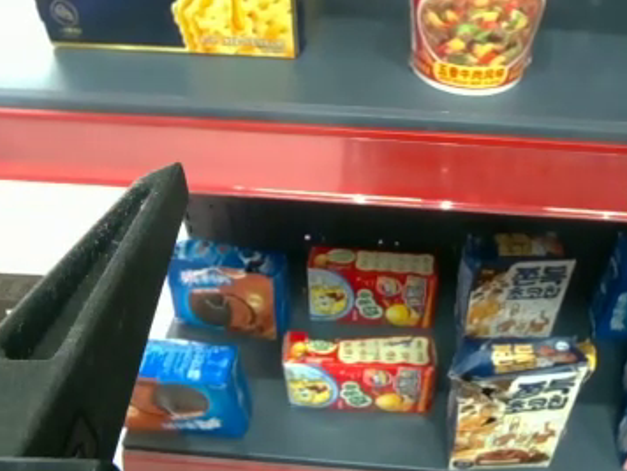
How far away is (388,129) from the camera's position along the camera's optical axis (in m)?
0.301

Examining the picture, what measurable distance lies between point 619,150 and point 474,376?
0.250 m

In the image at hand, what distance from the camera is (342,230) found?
2.330 feet

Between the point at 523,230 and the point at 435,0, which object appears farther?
the point at 523,230

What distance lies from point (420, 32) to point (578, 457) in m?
0.481

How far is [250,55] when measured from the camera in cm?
35.2

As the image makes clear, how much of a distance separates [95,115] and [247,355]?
41.6 centimetres

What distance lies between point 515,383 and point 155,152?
34.5 cm

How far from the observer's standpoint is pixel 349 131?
0.983ft

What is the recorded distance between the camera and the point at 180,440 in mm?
613

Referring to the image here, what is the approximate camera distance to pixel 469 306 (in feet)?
1.981

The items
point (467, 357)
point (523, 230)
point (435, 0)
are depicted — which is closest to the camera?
point (435, 0)

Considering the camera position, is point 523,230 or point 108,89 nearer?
point 108,89

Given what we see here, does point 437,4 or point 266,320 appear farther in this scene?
point 266,320

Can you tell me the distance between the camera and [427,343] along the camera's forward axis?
576mm

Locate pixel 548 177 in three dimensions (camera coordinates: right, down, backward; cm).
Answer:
(12.3, -3.0, -29.0)

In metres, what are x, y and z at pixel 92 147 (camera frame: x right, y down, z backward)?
(-0.119, -0.048, -0.322)

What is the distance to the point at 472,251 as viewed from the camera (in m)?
0.592

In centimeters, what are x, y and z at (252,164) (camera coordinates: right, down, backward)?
(-3.2, -3.8, -31.3)

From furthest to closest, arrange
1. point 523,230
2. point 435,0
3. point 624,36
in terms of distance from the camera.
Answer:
point 523,230 → point 624,36 → point 435,0

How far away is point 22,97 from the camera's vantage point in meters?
0.325

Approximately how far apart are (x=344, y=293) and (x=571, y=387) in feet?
0.907

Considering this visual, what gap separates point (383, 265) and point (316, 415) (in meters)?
0.179
